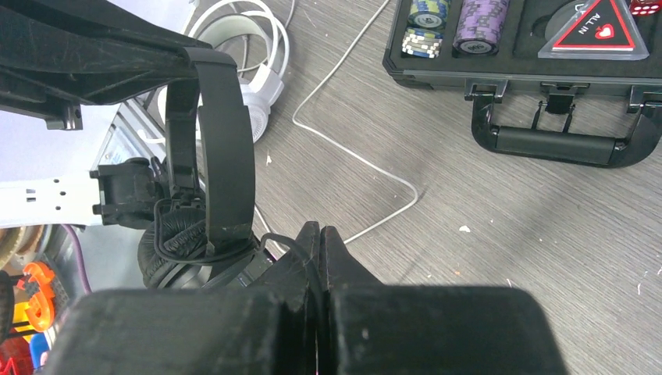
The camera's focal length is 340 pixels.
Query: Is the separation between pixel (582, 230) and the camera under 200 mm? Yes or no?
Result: no
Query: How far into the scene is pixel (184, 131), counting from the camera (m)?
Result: around 0.277 m
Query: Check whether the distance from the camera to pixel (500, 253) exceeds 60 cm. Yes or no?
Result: no
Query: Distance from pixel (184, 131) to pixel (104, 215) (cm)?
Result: around 22.9 cm
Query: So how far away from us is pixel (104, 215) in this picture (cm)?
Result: around 42.0 cm
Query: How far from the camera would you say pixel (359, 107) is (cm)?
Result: around 42.2 cm
